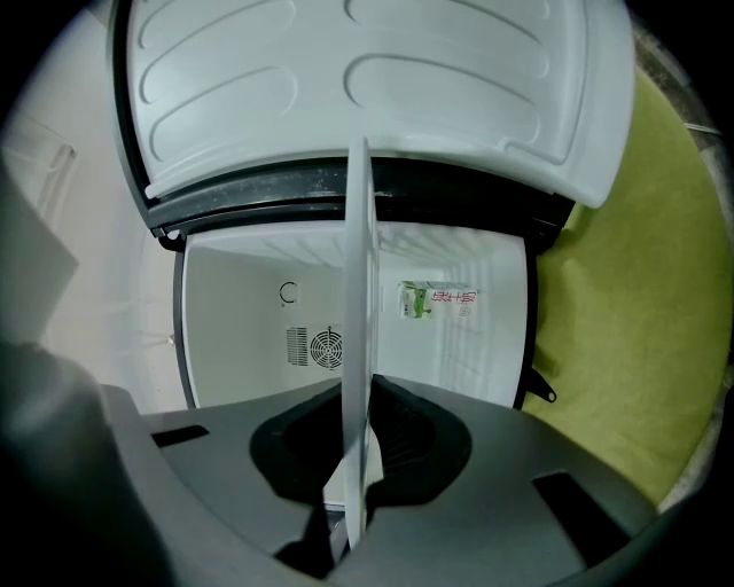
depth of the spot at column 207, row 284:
18.6 centimeters.
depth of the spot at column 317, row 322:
35.9 centimeters.
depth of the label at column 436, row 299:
24.4 centimeters.
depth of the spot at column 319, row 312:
36.0 centimeters.
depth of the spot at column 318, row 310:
36.0 centimeters.
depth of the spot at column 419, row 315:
24.9 centimeters.
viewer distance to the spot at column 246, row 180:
9.5 centimeters.
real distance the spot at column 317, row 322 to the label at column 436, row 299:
24.5 centimeters.
